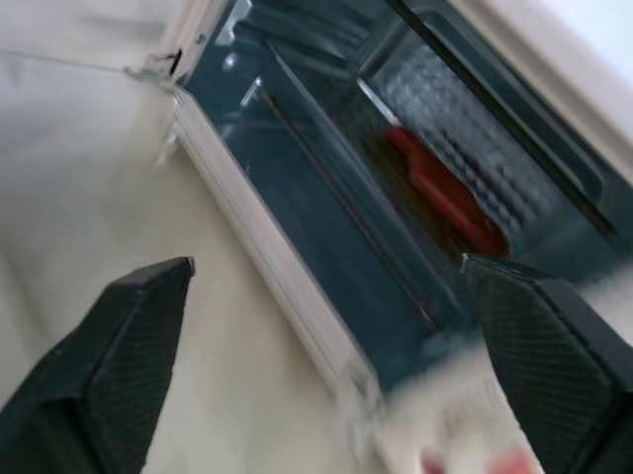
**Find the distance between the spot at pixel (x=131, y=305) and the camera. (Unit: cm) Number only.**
7.0

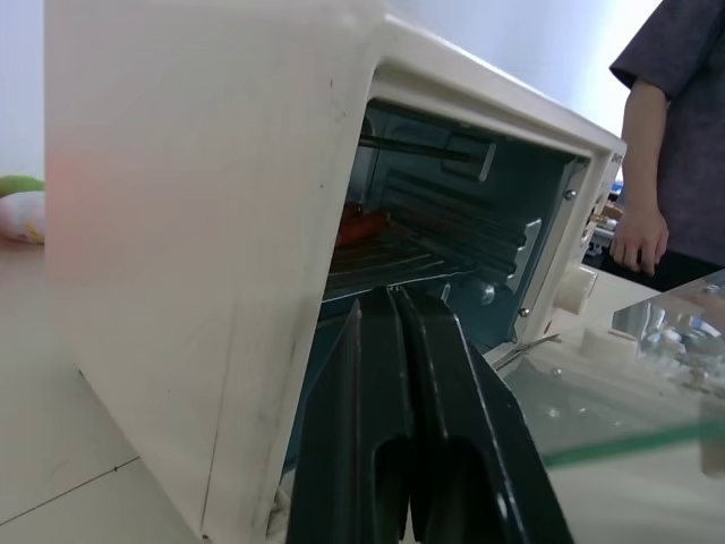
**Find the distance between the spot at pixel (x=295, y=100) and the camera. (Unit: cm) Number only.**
10.3

